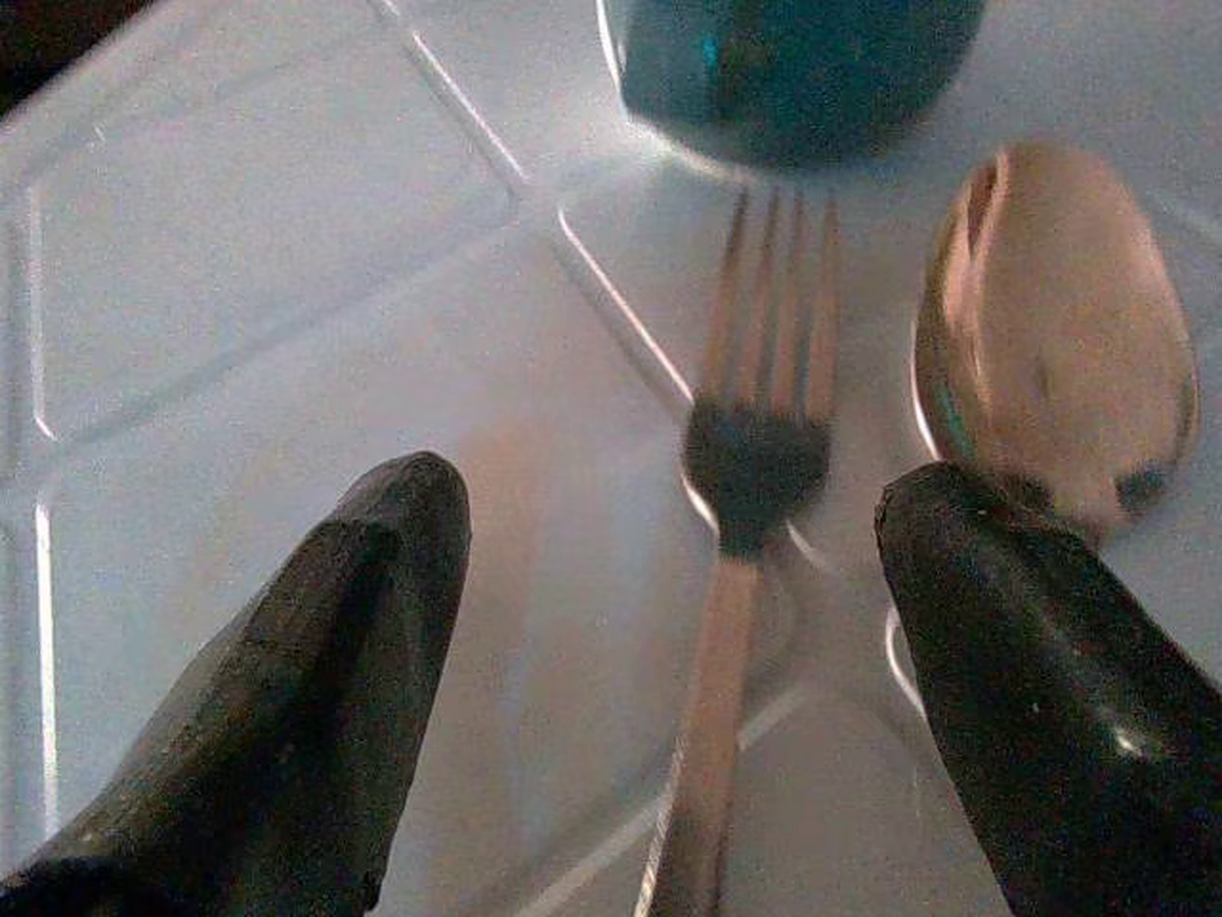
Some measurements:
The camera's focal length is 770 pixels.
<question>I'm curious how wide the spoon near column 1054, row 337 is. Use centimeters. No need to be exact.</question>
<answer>About 4 cm.</answer>
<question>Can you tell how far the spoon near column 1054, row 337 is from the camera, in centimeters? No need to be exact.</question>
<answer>Somewhere near 11 cm.</answer>
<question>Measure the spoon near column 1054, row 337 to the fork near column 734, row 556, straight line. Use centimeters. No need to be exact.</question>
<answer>5 cm</answer>
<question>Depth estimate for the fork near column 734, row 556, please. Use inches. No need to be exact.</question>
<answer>That's 4 in.</answer>
